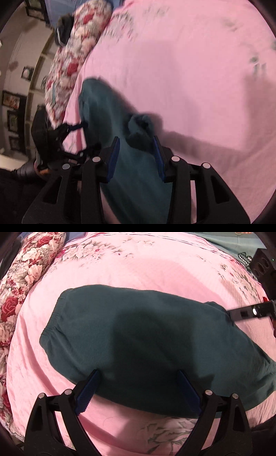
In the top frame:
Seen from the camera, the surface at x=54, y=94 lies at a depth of 18.5 inches.
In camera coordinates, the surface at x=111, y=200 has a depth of 5.9 inches.
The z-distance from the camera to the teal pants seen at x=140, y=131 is 5.2 inches.
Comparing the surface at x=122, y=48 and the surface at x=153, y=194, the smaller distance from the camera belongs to the surface at x=153, y=194.
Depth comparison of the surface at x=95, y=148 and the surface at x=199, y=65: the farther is the surface at x=95, y=148.
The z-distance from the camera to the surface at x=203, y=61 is 4.3 inches.
